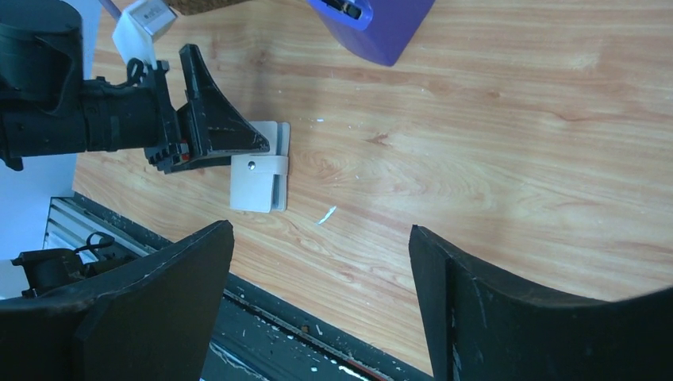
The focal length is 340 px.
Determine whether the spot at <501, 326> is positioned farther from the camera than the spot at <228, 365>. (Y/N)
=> N
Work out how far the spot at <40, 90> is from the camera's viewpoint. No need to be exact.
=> It's 240 mm away.
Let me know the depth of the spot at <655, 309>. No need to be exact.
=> Around 38 mm.
